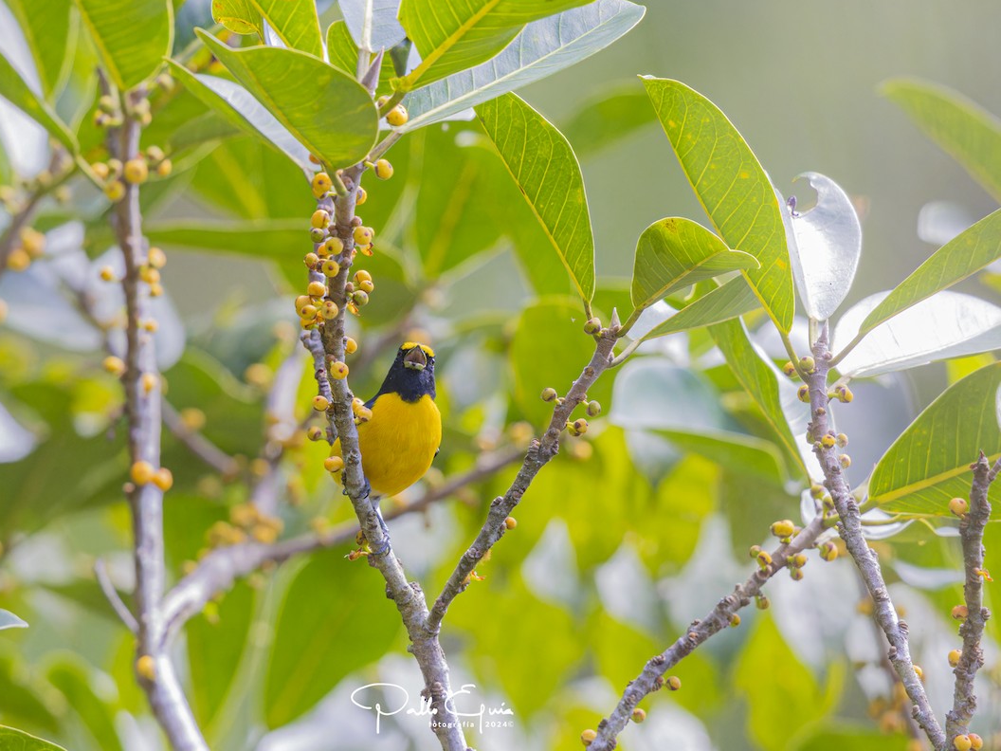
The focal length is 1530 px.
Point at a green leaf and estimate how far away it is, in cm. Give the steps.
Location: (729, 188)
Edges: (667, 79), (791, 327)
Span in pixels = √((791 - 667)² + (327 - 79)²) = 277 px
True span ≈ 12.0 cm
Distance = focal length · true span / span in pixels = 1530 · 12.0 / 277 = 66.3 cm
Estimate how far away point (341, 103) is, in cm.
58.4
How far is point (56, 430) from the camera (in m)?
0.995
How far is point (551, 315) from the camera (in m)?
0.876
